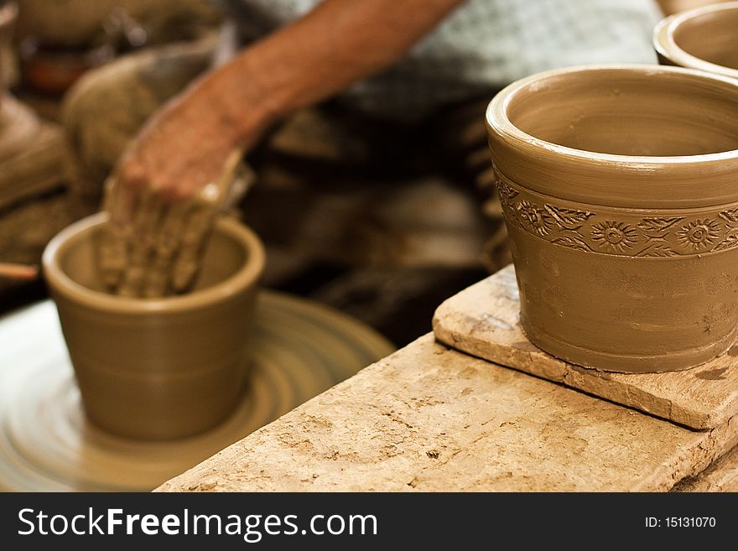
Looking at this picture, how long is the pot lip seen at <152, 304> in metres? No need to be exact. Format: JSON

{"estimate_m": 0.2}

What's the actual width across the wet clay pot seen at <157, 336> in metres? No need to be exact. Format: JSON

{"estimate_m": 0.2}

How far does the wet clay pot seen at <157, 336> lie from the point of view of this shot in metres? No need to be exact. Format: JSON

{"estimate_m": 1.3}

